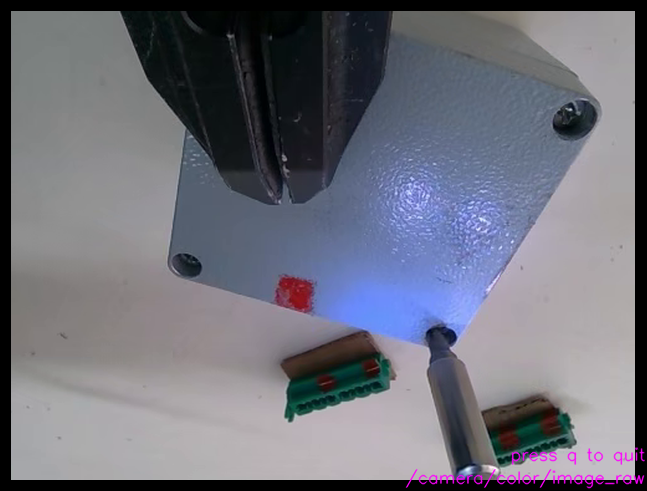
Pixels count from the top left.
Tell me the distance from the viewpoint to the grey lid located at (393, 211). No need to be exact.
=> 11 cm.
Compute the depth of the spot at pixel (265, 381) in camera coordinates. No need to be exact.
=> 23 cm.
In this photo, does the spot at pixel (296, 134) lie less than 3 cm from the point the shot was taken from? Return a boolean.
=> False
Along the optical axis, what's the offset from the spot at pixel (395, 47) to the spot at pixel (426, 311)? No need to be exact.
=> 4 cm.
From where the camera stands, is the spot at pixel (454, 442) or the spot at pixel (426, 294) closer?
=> The spot at pixel (454, 442).
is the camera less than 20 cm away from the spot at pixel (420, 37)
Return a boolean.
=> True
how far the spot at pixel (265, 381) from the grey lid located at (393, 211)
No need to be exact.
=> 15 cm.
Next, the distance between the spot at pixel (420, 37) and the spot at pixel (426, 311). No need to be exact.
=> 7 cm.
